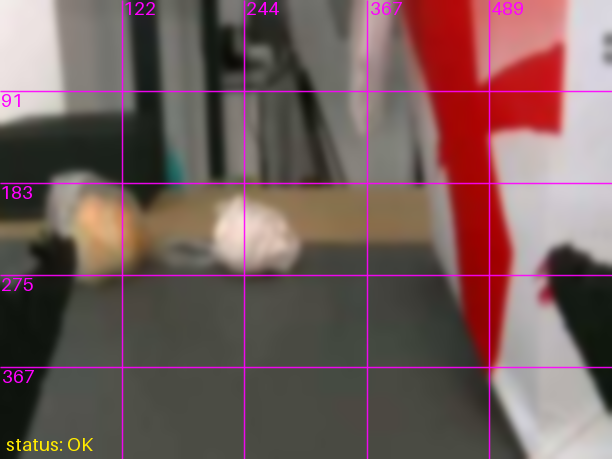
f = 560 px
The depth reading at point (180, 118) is 58 in.
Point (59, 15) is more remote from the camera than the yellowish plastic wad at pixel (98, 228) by 13 in.
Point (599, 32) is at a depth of 11 in.
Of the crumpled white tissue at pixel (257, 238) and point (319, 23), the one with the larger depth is point (319, 23).
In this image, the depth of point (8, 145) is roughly 28 in.
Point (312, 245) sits 25 in from the camera.
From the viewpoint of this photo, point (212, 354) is 17 in away.
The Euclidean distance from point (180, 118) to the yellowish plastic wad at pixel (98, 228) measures 39 in.
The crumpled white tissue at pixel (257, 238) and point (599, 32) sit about 13 in from each other.
